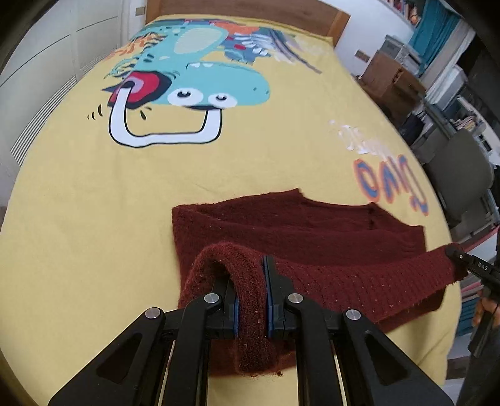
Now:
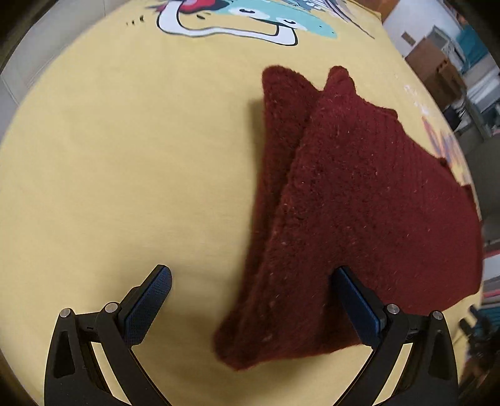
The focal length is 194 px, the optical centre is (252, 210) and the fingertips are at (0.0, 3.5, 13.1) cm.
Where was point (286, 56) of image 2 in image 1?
[205, 161]
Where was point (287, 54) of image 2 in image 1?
[206, 158]
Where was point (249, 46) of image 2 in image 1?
[176, 159]
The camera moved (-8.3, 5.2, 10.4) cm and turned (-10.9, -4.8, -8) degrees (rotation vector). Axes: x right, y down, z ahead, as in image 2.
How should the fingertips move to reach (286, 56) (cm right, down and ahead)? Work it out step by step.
Same point in image 1: (205, 161)
Lens distortion: too large to triangulate
Depth ≈ 18.6 cm
Right of the camera ≈ 4.3 cm
Down from the camera ≈ -19.8 cm
From the fingertips = (right, down, depth) - fingertips = (4.3, -19.8, 18.6) - (0.0, 3.5, 13.1) = (4.3, -23.3, 5.5) cm
Would the fingertips close on that exact spot? no
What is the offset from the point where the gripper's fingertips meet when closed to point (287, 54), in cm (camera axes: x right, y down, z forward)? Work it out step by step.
Same point in image 1: (206, 158)
Lens distortion: too large to triangulate
Depth ≈ 18.8 cm
Right of the camera ≈ 4.6 cm
Down from the camera ≈ -20.5 cm
From the fingertips = (right, down, depth) - fingertips = (4.6, -20.5, 18.8) - (0.0, 3.5, 13.1) = (4.6, -24.0, 5.7) cm
Would the fingertips close on that exact spot? no
